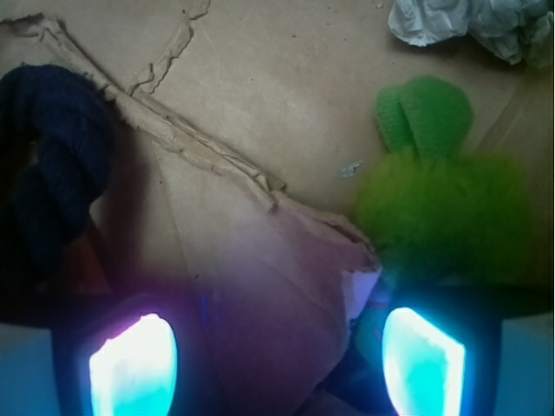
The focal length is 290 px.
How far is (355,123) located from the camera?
83 millimetres

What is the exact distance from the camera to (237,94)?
8.6cm

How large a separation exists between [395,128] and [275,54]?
4.1cm

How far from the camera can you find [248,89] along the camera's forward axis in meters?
0.085

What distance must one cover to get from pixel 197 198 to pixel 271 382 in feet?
0.219

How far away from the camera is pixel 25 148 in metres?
0.092

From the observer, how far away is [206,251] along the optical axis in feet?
0.316

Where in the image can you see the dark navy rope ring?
[47, 172]

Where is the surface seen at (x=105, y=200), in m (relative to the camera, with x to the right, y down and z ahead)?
(-0.056, -0.004, 0.098)

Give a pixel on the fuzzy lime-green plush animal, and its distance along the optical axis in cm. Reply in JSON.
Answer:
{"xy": [439, 203], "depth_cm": 8.2}

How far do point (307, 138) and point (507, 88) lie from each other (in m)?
0.060

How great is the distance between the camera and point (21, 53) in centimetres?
9.0

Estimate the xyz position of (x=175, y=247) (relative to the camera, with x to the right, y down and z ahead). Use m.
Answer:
(-0.030, 0.012, 0.098)

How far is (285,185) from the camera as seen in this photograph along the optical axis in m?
0.089

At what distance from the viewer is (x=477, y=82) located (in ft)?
0.251

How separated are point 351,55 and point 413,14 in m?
0.018

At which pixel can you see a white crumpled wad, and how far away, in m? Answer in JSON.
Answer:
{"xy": [467, 22], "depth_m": 0.063}
